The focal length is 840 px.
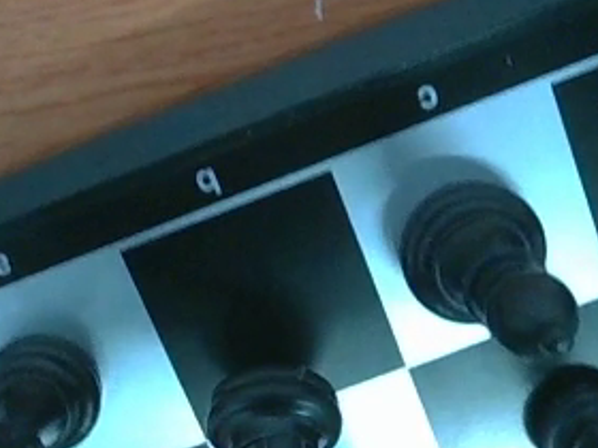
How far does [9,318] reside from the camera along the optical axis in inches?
4.64

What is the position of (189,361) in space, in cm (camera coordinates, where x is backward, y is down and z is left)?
(-12.0, 2.0, 1.6)

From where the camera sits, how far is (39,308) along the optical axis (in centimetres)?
11.8

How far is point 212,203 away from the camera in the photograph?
4.52 inches

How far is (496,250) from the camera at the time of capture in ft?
0.339

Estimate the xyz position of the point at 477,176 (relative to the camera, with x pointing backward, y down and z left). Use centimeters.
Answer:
(-11.5, -0.7, -2.4)

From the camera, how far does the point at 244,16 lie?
12.5 centimetres

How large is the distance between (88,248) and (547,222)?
0.064 m

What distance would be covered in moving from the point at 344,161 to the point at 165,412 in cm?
4.5

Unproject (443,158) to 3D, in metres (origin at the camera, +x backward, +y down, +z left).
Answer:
(-0.114, -0.009, -0.020)

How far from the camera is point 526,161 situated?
0.115 metres

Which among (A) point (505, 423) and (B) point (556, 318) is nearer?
(B) point (556, 318)

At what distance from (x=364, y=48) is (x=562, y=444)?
62mm

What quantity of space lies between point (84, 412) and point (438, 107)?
0.065 m

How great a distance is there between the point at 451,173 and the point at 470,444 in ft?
0.135

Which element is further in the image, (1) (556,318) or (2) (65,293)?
(2) (65,293)

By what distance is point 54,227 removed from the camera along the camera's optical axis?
4.52 inches

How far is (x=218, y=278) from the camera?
4.63 inches

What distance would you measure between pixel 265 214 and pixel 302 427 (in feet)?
0.097

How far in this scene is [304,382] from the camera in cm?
10.5

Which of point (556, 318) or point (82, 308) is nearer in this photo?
point (556, 318)
